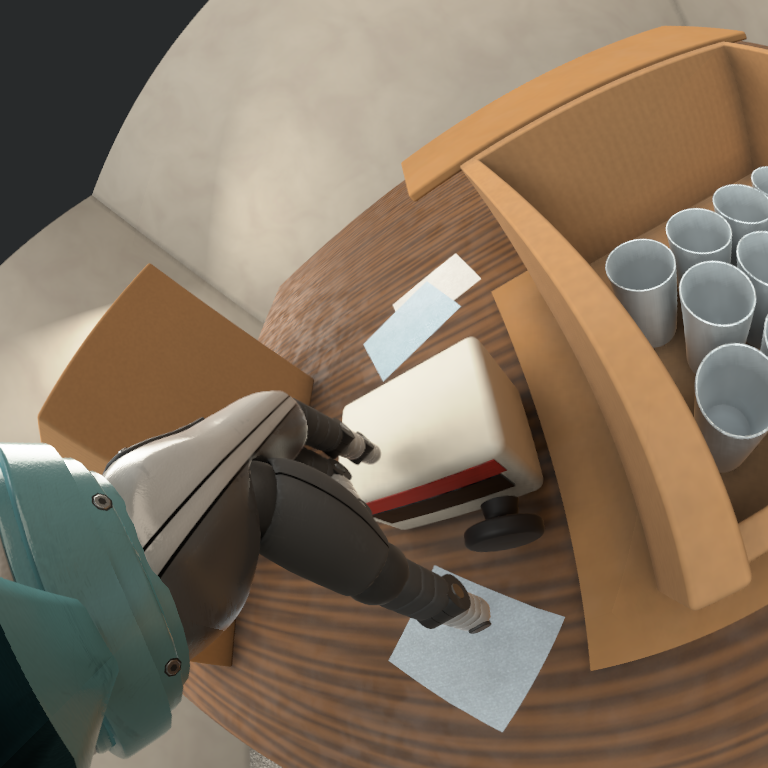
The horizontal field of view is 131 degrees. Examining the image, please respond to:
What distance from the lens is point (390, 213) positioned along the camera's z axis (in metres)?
0.803

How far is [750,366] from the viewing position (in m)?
0.101

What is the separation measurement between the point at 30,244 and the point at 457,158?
2414 mm

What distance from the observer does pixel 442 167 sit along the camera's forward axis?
9.36 inches

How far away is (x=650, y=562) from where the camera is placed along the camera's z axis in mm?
141

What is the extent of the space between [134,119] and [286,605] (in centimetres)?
254.5

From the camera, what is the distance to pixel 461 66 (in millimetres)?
1182

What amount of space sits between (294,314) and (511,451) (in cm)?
78.5

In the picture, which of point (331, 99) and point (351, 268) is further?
point (331, 99)

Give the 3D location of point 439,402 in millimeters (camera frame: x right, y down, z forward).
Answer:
(38, 13, 226)

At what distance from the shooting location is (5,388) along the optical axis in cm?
85.0

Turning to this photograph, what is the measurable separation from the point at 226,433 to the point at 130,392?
331 mm

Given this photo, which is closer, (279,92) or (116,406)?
(116,406)

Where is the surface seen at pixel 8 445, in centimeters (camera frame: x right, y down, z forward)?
(-6.5, 1.1, 3.1)

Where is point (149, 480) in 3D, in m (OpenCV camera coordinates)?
(-0.046, 0.019, 0.053)

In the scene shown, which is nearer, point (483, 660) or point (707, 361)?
point (707, 361)

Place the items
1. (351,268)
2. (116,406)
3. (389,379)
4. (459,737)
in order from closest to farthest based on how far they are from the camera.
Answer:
(459,737), (116,406), (389,379), (351,268)

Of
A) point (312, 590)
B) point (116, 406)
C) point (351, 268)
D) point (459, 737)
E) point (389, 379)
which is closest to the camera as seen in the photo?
point (459, 737)

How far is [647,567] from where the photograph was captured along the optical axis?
141mm

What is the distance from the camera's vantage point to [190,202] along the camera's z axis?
1733 millimetres

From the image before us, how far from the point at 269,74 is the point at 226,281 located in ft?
4.865

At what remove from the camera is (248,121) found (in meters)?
1.393

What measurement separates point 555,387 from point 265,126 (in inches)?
80.32
